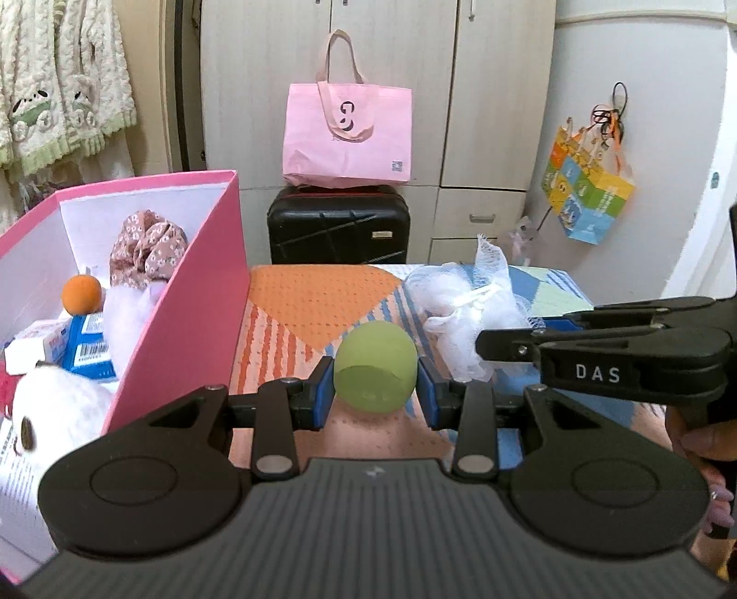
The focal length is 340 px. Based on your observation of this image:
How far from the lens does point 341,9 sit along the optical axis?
688 mm

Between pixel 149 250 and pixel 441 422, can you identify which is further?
pixel 149 250

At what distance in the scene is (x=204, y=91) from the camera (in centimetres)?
74.7

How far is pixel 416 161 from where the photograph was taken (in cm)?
98.6

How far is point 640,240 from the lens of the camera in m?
0.61

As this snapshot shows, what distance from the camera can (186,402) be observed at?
0.276ft

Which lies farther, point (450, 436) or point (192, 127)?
point (192, 127)

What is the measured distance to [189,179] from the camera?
0.24 m

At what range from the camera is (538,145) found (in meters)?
1.01

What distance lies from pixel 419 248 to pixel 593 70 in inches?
32.78

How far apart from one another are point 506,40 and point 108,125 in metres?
1.19

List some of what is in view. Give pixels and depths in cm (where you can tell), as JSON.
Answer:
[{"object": "orange ball", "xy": [82, 295], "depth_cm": 22.3}, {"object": "soft green ball", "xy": [374, 364], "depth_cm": 13.7}, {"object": "pink tote bag", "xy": [348, 133], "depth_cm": 78.9}, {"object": "white plush", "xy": [55, 410]}, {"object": "pink open box", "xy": [194, 295], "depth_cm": 15.5}, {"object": "black suitcase", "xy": [339, 226], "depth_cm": 81.1}]

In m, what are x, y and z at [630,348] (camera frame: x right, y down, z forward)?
(0.095, 0.023, 0.099)

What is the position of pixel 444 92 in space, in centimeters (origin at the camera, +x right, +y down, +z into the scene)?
(20.8, -55.4, 87.0)

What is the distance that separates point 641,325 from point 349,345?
6.36 inches

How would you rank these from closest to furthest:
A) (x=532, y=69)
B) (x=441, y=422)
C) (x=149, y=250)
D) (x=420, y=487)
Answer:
(x=420, y=487)
(x=441, y=422)
(x=149, y=250)
(x=532, y=69)

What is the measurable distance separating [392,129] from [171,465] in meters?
0.86

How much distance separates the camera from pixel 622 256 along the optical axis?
2.234 ft
